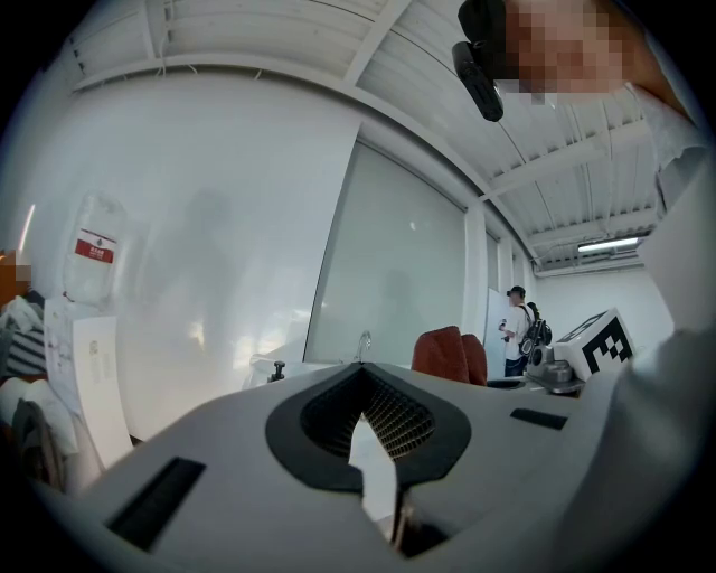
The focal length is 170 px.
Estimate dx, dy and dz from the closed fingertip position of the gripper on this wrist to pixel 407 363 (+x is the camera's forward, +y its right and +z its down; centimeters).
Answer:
(116.1, 38.5, 59.7)

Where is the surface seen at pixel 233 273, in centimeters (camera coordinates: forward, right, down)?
(68.0, -58.9, -4.6)

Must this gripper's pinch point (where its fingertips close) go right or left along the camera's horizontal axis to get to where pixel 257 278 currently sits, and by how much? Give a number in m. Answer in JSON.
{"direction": "left", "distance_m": 0.490}

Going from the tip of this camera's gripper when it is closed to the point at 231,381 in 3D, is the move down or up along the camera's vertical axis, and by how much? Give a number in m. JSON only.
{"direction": "down", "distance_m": 0.408}

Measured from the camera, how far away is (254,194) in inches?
29.46

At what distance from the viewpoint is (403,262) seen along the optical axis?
1351mm

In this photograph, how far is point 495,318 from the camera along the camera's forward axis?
1.99 meters

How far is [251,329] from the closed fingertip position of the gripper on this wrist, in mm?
792

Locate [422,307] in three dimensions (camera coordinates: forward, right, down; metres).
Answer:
(1.404, 0.545, 0.206)

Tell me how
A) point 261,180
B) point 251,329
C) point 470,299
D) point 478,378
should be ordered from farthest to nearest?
1. point 470,299
2. point 261,180
3. point 251,329
4. point 478,378

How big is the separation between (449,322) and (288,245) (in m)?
1.59

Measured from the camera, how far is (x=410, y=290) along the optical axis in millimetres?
1355

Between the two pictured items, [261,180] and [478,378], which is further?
[261,180]

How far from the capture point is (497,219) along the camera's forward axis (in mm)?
2085

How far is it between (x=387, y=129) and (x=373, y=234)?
1.07 m

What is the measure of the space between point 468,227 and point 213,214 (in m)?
2.52

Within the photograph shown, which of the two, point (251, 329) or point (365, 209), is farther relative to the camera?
point (365, 209)

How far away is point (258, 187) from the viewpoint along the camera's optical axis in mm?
761

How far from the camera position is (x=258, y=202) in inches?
29.81

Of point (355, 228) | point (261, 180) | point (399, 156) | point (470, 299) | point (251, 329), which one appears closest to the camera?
point (251, 329)

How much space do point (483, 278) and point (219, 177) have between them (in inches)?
98.57

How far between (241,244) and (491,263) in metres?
3.05

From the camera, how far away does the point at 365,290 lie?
116.2 centimetres

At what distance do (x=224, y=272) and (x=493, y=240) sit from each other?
3.46 meters

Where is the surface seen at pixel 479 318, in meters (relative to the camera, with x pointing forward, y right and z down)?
(1.606, 1.315, 0.384)

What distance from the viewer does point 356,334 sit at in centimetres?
109.7

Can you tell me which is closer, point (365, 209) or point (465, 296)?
point (365, 209)
